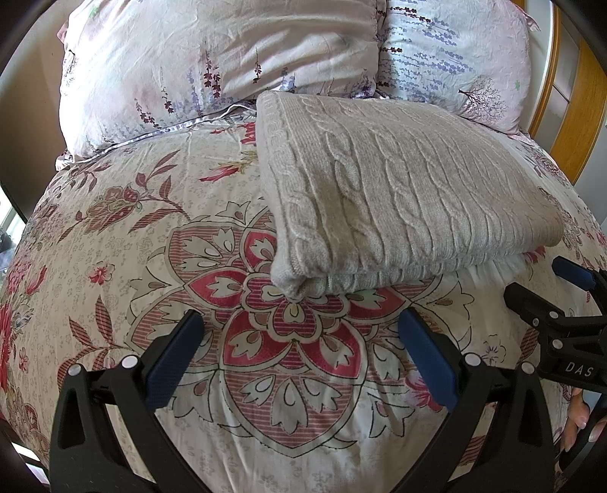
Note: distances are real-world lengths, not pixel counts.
From the spot at (x=436, y=397) to the spot at (x=298, y=109) it is 179mm.
The depth of the spot at (x=129, y=313) is 110mm.
The depth of the spot at (x=298, y=109) is 141mm.
Seen from the camera, the spot at (x=335, y=271) lies at a depth of 95mm.
Relative to the camera, the spot at (x=414, y=175) sits at a depth of 109mm.
The spot at (x=452, y=73) lies at roughly 243mm from the camera.
Taking depth into account, the spot at (x=129, y=313) and the spot at (x=414, y=175) are 183mm apart.
The scene depth at the spot at (x=436, y=397) is 63mm.
